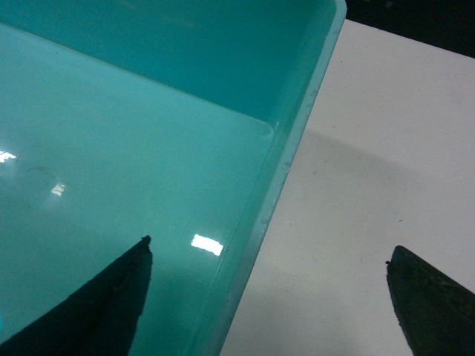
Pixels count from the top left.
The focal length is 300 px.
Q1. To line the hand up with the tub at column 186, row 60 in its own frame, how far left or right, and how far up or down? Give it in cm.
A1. 4.7 left, 4.4 up

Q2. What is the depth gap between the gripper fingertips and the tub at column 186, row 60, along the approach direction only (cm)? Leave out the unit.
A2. 12.7

